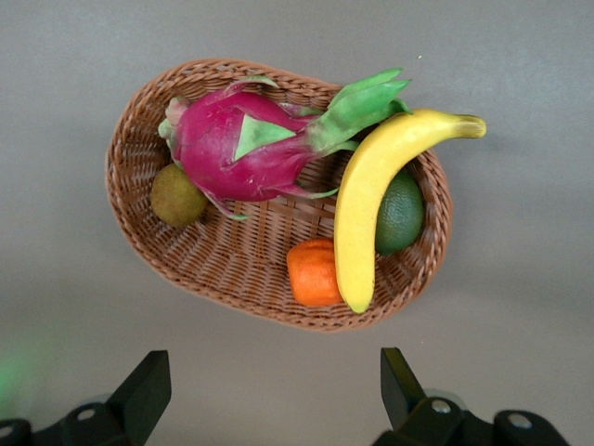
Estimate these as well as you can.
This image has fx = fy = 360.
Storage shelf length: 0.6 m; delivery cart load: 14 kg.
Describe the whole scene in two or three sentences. A brown woven basket sits on a plain grey surface, seen from above. It holds a pink dragon fruit, a yellow banana, a dark green fruit, an orange item and a round brownish-green fruit. Two black gripper fingers are visible at the bottom of the view.
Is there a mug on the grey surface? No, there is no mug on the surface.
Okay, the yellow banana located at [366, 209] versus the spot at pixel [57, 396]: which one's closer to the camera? the yellow banana located at [366, 209]
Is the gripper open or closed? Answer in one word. Open
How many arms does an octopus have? An octopus has eight arms.
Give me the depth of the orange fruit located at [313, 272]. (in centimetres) approximately 34.2 cm
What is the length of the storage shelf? The storage shelf is 0.6 m long.
